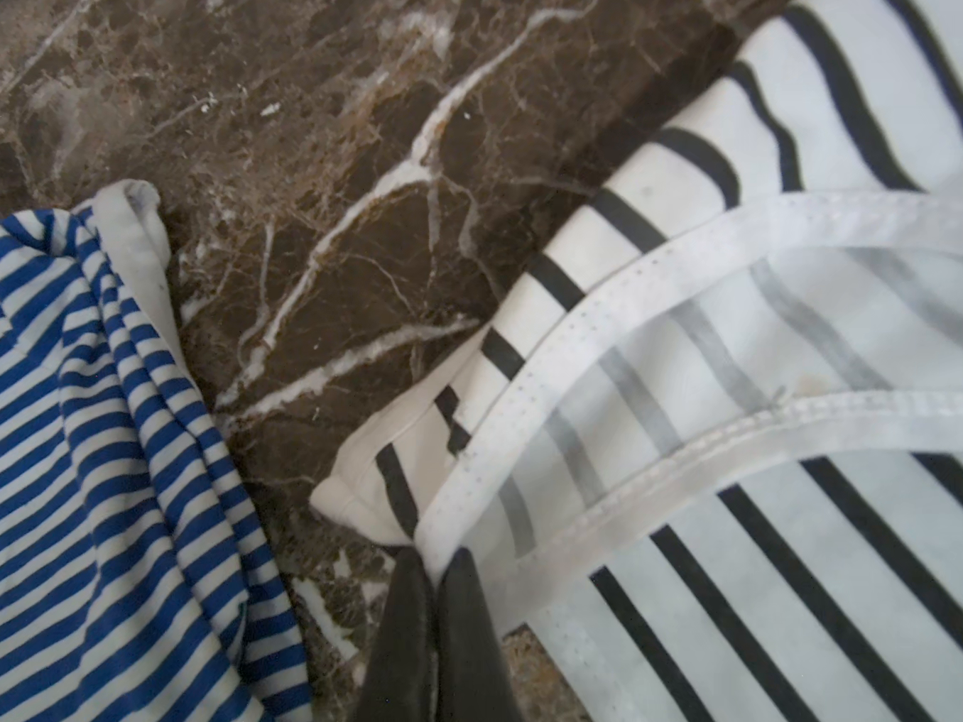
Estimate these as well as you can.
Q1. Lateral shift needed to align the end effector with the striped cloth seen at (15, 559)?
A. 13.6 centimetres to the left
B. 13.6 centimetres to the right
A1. A

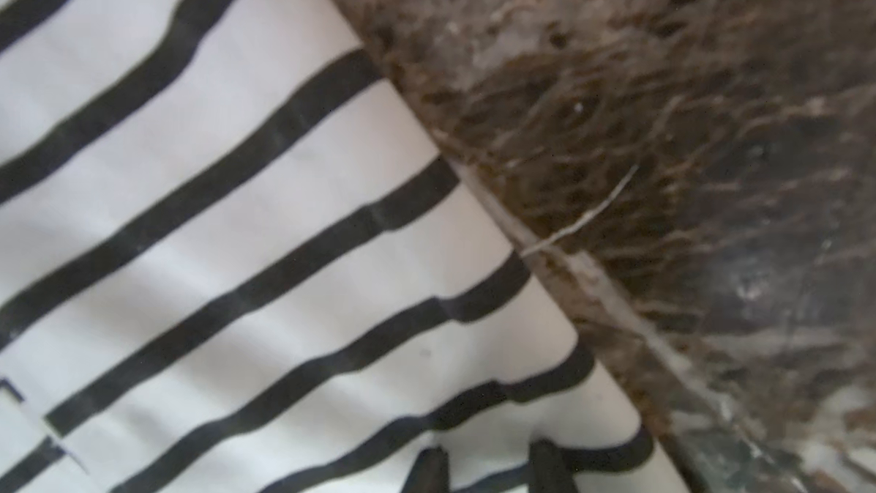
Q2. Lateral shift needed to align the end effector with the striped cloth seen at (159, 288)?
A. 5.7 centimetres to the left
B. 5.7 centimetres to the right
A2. A

